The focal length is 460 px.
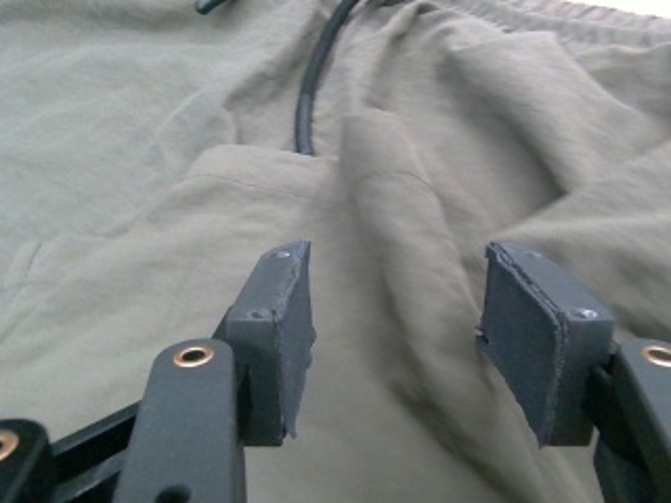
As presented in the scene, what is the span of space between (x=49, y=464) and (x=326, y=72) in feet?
0.589

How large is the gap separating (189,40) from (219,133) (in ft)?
0.262

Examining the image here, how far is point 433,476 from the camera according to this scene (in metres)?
0.093

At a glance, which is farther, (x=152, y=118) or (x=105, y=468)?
(x=152, y=118)

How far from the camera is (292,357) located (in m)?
0.080

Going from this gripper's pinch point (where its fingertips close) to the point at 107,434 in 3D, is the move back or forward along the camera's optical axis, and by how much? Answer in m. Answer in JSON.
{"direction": "back", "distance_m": 0.047}

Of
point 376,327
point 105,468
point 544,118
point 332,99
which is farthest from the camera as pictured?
point 332,99

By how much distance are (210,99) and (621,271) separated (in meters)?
0.163

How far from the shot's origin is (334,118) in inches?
7.34

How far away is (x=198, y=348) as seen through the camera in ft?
0.235

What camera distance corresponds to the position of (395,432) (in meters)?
0.099

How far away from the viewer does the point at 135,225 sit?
0.167 meters

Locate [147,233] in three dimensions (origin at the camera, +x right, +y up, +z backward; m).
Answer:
(-0.065, 0.006, -0.162)

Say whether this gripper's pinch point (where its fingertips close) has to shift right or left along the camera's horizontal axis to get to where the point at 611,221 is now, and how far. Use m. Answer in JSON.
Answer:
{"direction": "right", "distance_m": 0.051}

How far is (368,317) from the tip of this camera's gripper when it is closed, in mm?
16

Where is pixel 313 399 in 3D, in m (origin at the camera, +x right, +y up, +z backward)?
(-0.005, -0.035, -0.109)

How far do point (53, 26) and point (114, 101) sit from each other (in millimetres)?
85

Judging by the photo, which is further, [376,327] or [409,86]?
[409,86]

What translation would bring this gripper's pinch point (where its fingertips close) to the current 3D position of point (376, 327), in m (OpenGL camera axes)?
(-0.005, -0.012, -0.008)

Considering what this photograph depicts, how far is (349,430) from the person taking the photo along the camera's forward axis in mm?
102

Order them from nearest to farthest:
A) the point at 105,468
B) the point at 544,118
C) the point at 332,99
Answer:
the point at 105,468 < the point at 544,118 < the point at 332,99

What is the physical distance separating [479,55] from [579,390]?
14.5 centimetres

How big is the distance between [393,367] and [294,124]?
11.6 centimetres

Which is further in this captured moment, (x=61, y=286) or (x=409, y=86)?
(x=409, y=86)

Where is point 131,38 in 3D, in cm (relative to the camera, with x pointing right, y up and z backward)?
(-10.3, 10.8, -23.5)

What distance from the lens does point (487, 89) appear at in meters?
0.169

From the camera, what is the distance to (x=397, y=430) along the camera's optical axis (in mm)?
99
